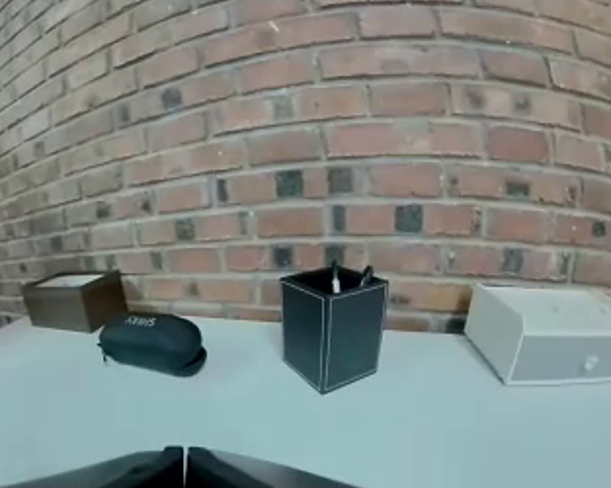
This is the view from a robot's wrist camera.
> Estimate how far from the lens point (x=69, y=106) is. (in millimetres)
474 mm from the camera.
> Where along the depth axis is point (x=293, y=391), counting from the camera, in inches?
12.6 in.
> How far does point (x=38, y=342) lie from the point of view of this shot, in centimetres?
37.0 cm, roughly.
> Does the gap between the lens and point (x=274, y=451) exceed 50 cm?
nope
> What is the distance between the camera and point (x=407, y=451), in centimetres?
The camera is 23.8 cm from point (x=407, y=451).
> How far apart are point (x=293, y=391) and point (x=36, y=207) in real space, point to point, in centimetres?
Roughly 71.9 cm.
